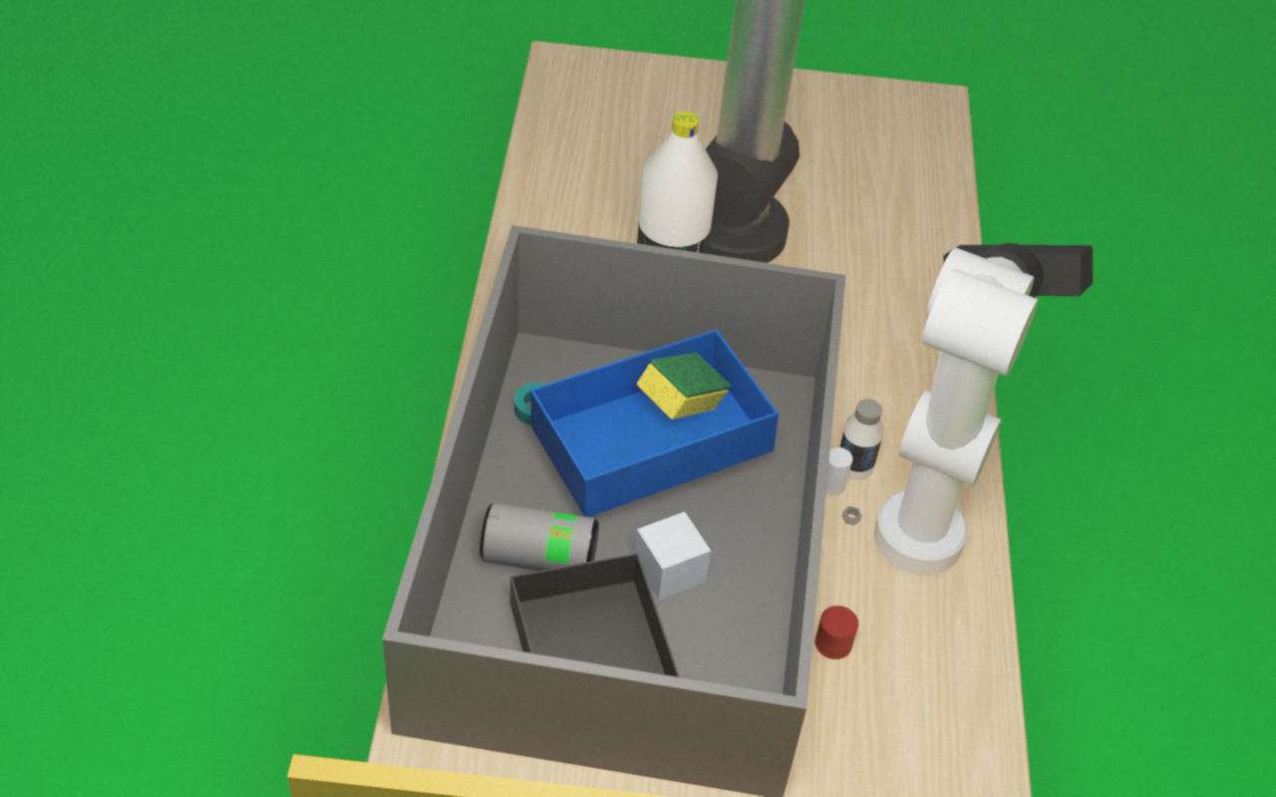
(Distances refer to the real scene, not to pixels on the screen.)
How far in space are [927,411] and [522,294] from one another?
1.823ft

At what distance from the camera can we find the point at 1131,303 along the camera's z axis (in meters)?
3.271

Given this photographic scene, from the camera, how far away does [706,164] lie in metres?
1.867

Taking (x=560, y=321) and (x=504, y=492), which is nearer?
(x=504, y=492)

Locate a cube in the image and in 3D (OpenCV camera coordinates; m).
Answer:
(672, 555), at (0.037, 0.169, 1.721)

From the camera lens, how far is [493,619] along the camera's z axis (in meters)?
1.722

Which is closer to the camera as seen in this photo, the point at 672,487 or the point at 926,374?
the point at 672,487

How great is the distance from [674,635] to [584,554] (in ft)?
0.426

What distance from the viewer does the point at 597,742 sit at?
1574 mm

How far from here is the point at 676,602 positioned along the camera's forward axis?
175.2 centimetres

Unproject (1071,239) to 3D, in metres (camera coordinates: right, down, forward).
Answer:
(0.918, -0.337, 3.395)

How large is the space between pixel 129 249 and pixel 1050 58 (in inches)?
85.50

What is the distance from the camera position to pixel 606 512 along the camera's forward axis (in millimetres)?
1831

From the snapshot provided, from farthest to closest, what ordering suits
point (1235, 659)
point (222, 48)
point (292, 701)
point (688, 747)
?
point (222, 48) > point (1235, 659) > point (292, 701) > point (688, 747)

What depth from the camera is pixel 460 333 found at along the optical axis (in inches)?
121.59

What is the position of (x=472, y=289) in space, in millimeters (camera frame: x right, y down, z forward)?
(-329, -216, 3173)

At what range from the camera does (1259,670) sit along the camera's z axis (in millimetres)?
2673

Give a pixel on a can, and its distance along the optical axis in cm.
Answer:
[536,538], 172.4 cm

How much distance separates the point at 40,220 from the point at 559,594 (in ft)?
6.380
